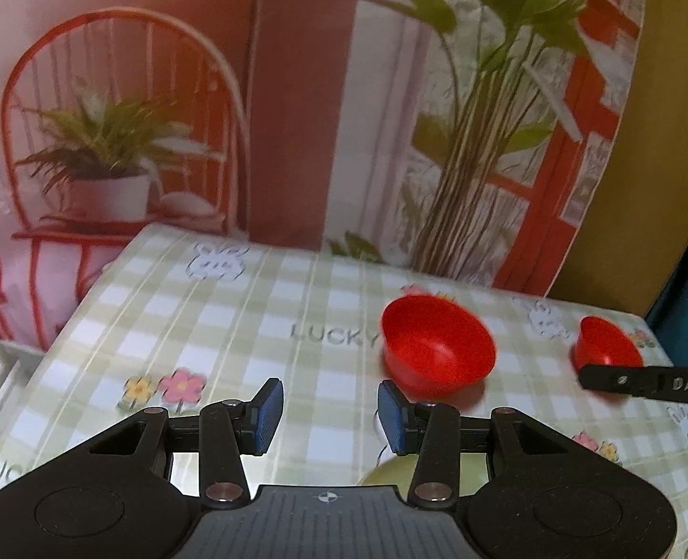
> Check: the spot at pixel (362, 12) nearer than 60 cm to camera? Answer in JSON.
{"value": true}
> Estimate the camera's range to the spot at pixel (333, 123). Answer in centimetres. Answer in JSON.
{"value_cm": 40.3}
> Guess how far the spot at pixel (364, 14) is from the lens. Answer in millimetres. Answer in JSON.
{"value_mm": 311}
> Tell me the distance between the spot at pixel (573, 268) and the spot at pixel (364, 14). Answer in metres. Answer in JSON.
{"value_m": 0.496}
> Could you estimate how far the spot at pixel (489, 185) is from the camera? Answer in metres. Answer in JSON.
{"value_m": 0.445}
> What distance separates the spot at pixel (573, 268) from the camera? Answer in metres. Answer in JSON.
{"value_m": 0.514}
